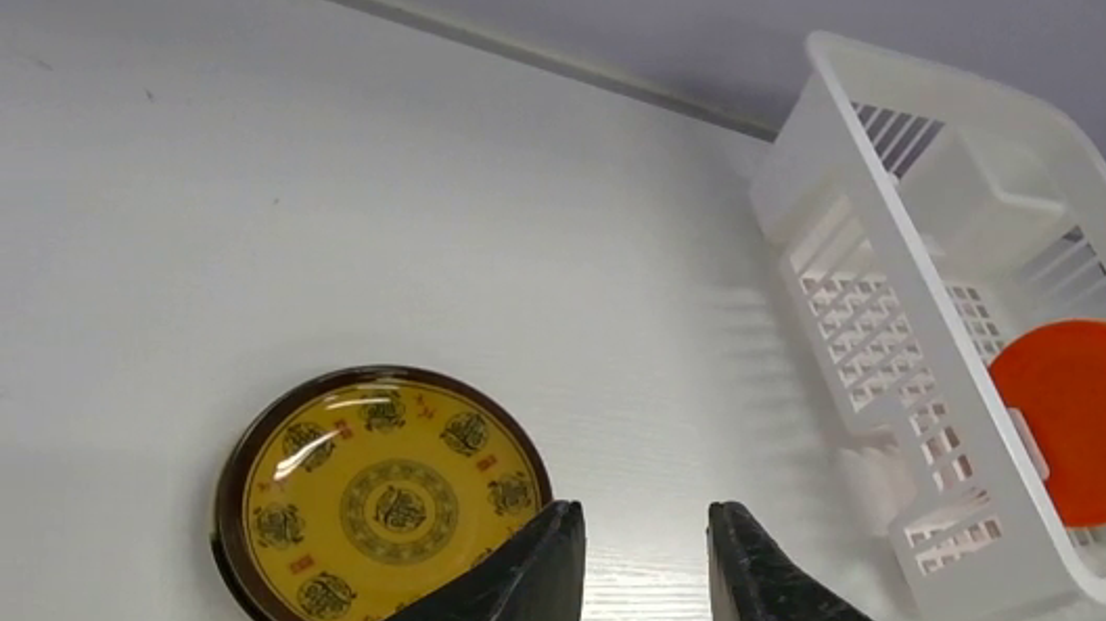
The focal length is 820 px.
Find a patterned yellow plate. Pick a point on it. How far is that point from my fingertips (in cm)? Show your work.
Where the fingertips would meet: pixel (642, 515), depth ≈ 14.9 cm
Patterned yellow plate: pixel (383, 477), depth ≈ 39.4 cm
Ahead = object depth − fingertip depth = 39.4 − 14.9 = 24.5 cm
Right of the fingertips ≈ -13.5 cm
Down from the fingertips ≈ 0.9 cm
Total distance = √(ahead² + right² + down²) = √(24.5² + (-13.5)² + 0.9²) = 28.0 cm
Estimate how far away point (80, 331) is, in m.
0.38
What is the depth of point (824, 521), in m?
0.54
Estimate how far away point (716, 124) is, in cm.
71.8
